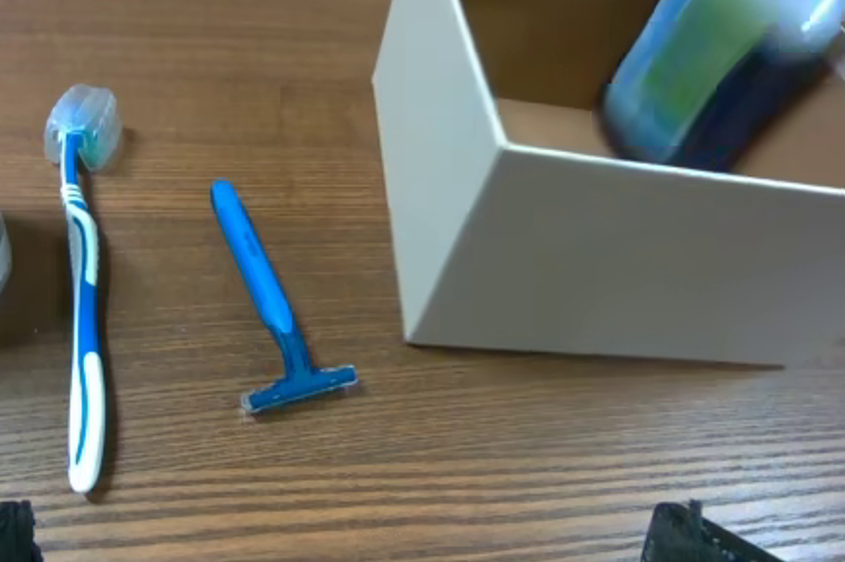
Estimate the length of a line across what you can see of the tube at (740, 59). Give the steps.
True size: about 8.2 cm
Edge pixels: (654, 9), (800, 95)
Apparent size = sqrt((800 - 654)^2 + (95 - 9)^2) = 169 px
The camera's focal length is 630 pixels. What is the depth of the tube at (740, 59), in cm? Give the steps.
Distance = focal length * true size / apparent size = 630 * 8.2 / 169 = 30.6 cm
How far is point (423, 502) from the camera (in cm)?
22.1
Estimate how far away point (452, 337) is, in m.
0.26
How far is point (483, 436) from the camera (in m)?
0.24
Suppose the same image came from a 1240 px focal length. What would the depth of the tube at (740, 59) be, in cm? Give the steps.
Distance = focal length * true size / apparent size = 1240 * 8.2 / 169 = 60.2 cm
